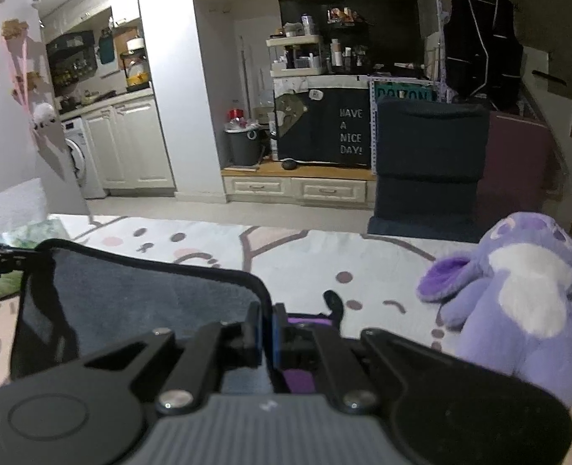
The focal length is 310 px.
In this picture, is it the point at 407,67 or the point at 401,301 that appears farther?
the point at 407,67

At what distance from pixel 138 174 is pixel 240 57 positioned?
128.4cm

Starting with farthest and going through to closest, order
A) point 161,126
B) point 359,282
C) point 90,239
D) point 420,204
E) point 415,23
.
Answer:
point 161,126 → point 415,23 → point 420,204 → point 90,239 → point 359,282

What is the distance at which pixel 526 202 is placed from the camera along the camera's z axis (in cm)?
141.6

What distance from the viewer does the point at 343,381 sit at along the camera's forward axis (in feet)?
0.205

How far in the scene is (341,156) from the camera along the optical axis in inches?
76.58

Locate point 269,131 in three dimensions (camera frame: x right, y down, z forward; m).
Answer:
(-0.116, -0.737, 2.180)

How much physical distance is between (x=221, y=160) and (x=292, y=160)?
1.660 ft

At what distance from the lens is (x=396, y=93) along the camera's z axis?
158.6 centimetres

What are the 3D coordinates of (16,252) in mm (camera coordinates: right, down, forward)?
(-252, 17, 209)

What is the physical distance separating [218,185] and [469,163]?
173.5cm

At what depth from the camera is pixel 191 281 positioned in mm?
171

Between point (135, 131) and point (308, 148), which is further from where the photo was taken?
point (135, 131)

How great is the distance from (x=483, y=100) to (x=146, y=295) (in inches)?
73.27

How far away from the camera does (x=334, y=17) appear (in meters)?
1.515

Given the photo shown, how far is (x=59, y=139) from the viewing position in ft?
3.109

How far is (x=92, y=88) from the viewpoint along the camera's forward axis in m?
2.531

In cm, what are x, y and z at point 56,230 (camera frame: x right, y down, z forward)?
(-36.8, -0.6, 40.1)

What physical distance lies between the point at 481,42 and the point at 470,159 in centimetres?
93.7

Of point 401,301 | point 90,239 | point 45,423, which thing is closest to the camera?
point 45,423

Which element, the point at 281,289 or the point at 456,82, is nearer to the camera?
the point at 281,289

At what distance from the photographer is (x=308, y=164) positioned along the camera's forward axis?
81.22 inches

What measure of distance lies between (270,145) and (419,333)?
206.5cm
